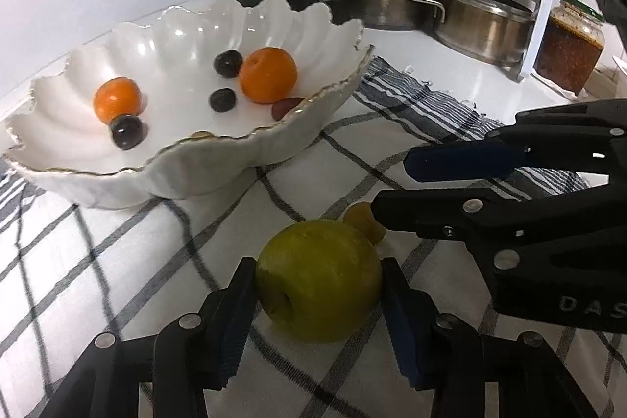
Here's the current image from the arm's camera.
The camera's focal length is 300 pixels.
1. Determine whether the green apple is narrower than 0.093 m.
Yes.
2. Quick one: depth of the scalloped white bowl? Tell me briefly.
Roughly 0.168 m from the viewpoint.
3. How long would a straight line from the small yellow fruit @ 358,216 to the scalloped white bowl @ 64,149 be? Tell me briefly.
About 0.219 m, straight-line.
